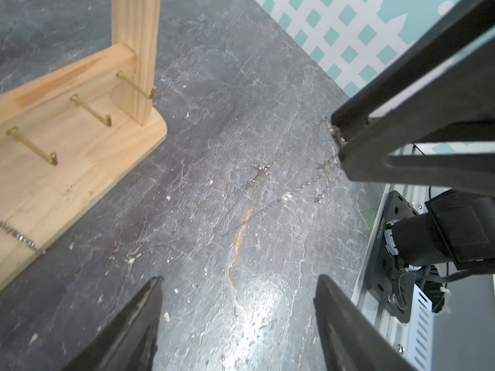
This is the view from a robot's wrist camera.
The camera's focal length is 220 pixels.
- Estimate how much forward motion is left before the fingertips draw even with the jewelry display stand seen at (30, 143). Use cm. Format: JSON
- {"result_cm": 6.2}
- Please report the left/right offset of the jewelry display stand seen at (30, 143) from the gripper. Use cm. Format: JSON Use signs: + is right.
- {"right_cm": -12.5}
